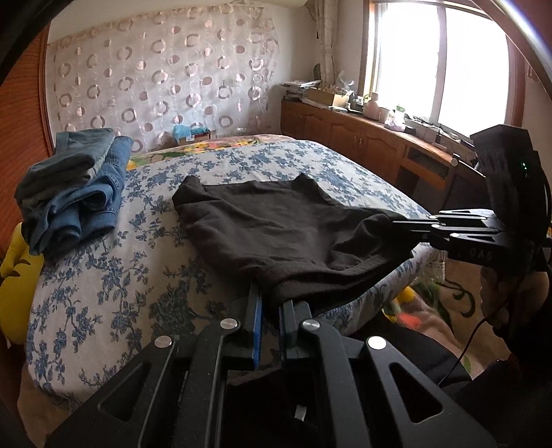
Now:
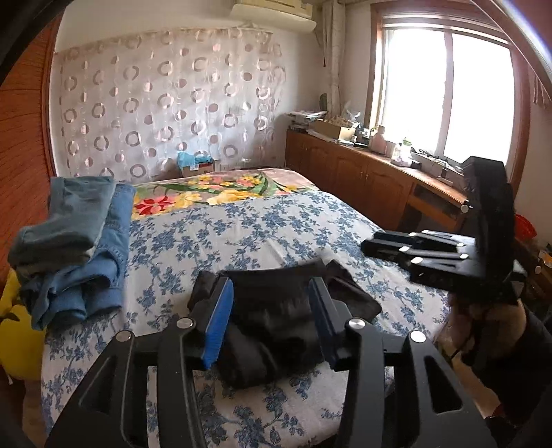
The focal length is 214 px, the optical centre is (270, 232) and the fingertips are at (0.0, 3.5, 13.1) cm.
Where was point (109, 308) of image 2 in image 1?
[103, 229]
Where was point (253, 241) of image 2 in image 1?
[239, 173]
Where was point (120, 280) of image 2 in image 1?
[115, 205]
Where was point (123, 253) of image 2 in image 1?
[119, 180]
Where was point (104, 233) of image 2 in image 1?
[103, 165]
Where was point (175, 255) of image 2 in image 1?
[167, 187]
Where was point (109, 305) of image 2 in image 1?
[103, 225]
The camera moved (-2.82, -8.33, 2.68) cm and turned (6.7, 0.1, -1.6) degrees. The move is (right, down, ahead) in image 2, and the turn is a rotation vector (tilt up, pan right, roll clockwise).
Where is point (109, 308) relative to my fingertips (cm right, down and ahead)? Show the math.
In image 1: (103, 229)
Lens distortion: too large to triangulate
Depth by eye ≈ 22.0 cm
Right of the camera ≈ -22.3 cm
Down from the camera ≈ 10.5 cm
From the fingertips = (right, down, depth) - fingertips = (-22.3, 10.5, 22.0) - (0.0, 3.5, 13.1) = (-22.3, 7.0, 8.9) cm
Between the fingers? no
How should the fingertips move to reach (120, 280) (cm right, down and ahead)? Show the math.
In image 1: (115, 205)
Lens distortion: too large to triangulate
Depth by eye ≈ 24.2 cm
Right of the camera ≈ -21.2 cm
Down from the camera ≈ 6.7 cm
From the fingertips = (right, down, depth) - fingertips = (-21.2, 6.7, 24.2) - (0.0, 3.5, 13.1) = (-21.2, 3.2, 11.1) cm
Between the fingers? no
